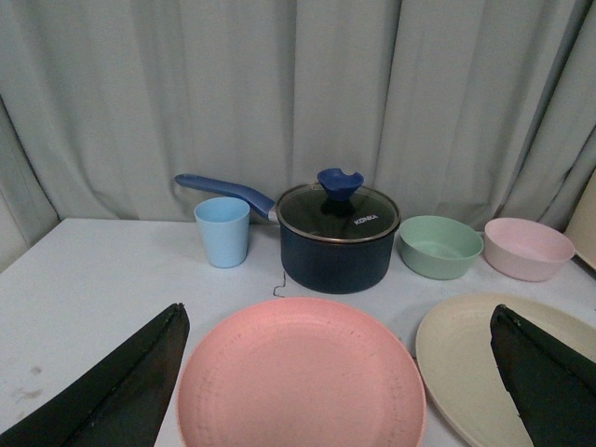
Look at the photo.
the cream-beige plate near 453,353 depth from viewpoint (centimeters) = 41
fingertip advance needed to reach the blue cup near 226,223 (centimeters) = 35
the blue cup near 226,223 lateral side vs the fingertips = left
the cream-beige plate near 453,353 lateral displacement from the gripper axis (centimeters; positive means right) = 16
the cream-beige plate near 453,353 above/below tool axis (wrist cam) (centimeters; use signs: + is up) = -25
